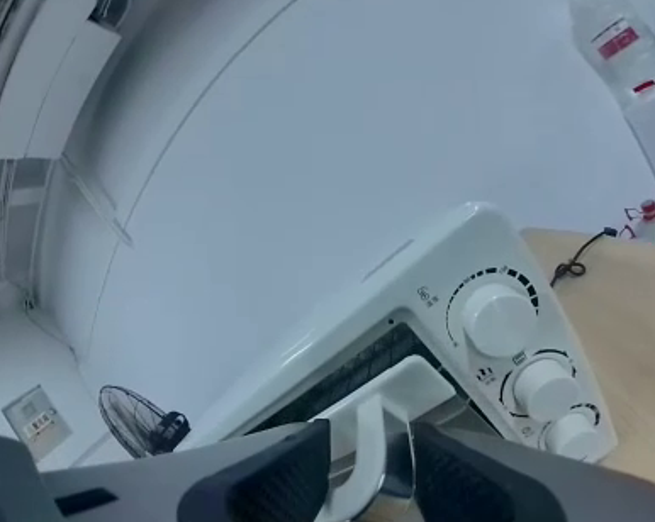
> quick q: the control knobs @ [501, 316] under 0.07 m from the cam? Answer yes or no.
no
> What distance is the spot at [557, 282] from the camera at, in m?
0.390
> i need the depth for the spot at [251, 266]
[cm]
118.3
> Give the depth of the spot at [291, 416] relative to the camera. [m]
0.163
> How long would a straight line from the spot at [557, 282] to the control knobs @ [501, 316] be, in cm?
46.2
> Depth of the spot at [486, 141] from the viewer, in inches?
32.2
